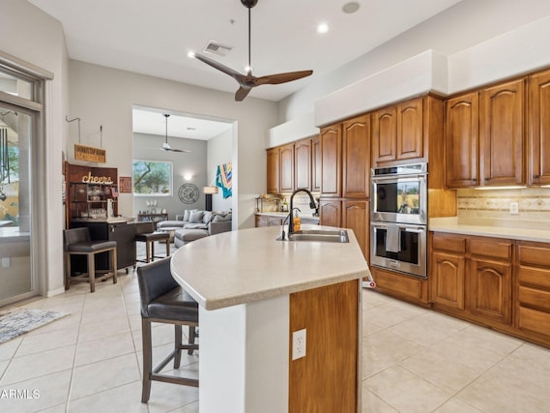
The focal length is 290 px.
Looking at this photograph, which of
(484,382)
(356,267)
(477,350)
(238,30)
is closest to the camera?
(356,267)

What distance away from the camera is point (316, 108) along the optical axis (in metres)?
4.51

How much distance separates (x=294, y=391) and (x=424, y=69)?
3204 millimetres

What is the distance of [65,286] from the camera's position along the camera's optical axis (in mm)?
3864

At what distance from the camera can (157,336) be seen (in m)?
2.61

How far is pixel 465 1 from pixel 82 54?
514 cm

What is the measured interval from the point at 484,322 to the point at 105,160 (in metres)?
5.43

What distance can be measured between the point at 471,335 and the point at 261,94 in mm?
5420

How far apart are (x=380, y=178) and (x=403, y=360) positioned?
2074 millimetres

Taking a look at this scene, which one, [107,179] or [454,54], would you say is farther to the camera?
[107,179]

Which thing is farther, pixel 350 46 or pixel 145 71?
pixel 145 71

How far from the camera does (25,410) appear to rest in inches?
66.6

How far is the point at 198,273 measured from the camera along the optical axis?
121 cm

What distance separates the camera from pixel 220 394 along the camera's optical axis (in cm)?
116

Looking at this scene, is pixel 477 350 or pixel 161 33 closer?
pixel 477 350

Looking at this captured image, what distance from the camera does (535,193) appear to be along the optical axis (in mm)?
2814

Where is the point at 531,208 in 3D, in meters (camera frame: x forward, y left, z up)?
(2.85, -2.52, -0.02)

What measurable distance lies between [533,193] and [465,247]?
2.81ft

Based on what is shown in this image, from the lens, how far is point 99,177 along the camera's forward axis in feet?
15.5

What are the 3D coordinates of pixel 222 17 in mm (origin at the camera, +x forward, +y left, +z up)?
(3562, 627, 2277)

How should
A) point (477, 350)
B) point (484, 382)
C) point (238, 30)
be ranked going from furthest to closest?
point (238, 30), point (477, 350), point (484, 382)

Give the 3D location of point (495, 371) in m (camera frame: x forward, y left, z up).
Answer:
(2.02, -1.53, -1.15)

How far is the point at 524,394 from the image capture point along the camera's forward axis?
1.79 meters
